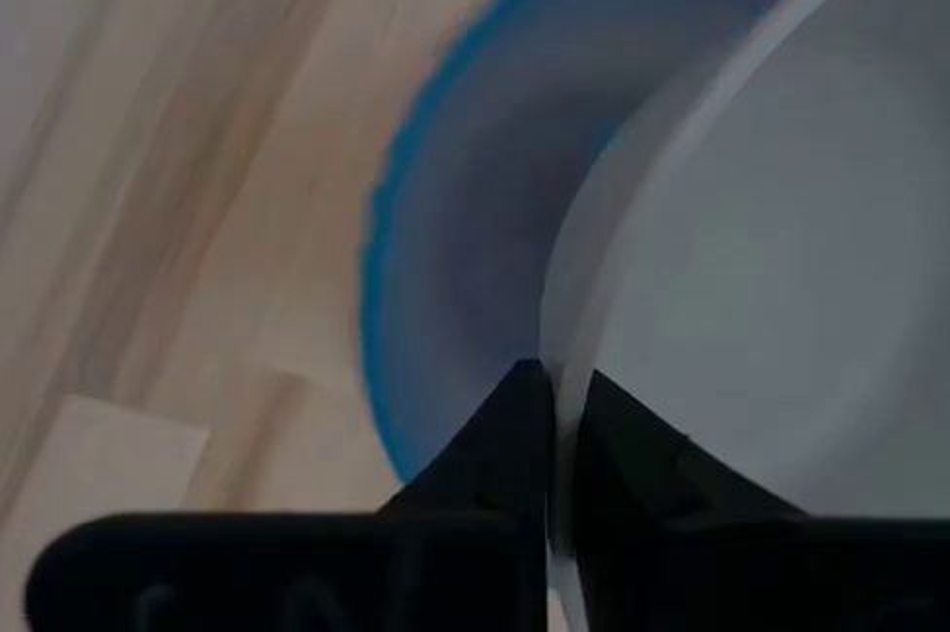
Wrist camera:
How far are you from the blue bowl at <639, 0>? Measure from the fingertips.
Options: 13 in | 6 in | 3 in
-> 6 in
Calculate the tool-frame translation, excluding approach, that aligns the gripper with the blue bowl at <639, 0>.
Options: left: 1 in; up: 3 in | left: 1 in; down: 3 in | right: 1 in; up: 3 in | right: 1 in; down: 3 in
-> right: 1 in; up: 3 in
